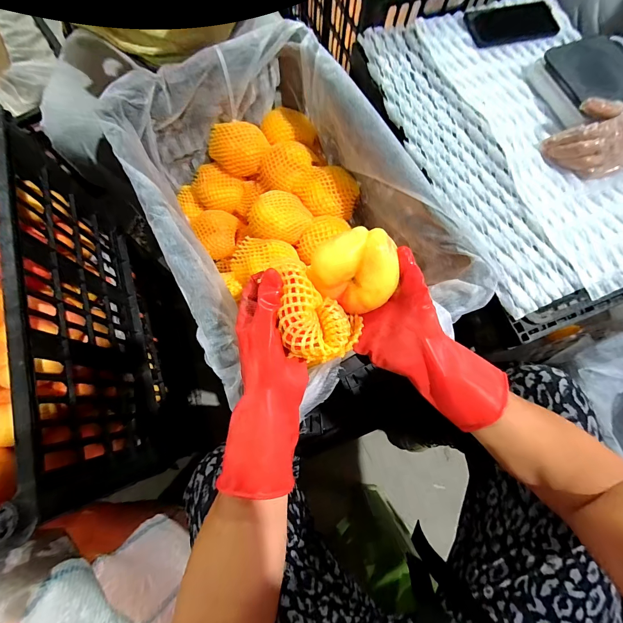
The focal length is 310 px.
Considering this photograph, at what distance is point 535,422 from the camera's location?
1.000ft

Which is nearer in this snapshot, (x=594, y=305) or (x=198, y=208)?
(x=594, y=305)

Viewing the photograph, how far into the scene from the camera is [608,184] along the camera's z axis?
0.485m

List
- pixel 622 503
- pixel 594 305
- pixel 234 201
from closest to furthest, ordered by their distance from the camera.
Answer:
pixel 622 503
pixel 594 305
pixel 234 201

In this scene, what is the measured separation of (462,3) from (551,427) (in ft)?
2.541

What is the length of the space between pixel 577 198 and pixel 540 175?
2.53 inches

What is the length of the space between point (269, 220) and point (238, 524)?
39.8 centimetres

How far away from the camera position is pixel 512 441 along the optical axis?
0.308 metres

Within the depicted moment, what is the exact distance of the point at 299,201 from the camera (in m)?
0.539

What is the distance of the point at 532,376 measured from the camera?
375 millimetres

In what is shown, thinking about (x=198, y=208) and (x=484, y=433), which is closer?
(x=484, y=433)

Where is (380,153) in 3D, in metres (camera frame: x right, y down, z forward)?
(0.096, -0.217, 0.432)

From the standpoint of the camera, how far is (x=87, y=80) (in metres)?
0.522

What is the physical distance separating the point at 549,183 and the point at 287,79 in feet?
1.521

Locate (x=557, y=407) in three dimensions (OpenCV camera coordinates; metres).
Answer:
(0.270, 0.106, 0.345)

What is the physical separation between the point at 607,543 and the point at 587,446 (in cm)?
7.7

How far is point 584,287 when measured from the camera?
43.3 centimetres

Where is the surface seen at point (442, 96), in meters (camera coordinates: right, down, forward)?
(0.224, -0.368, 0.536)

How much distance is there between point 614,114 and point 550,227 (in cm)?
20.1

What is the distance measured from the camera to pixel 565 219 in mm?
468

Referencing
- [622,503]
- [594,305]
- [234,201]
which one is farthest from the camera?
[234,201]

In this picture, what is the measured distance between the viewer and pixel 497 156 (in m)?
0.496
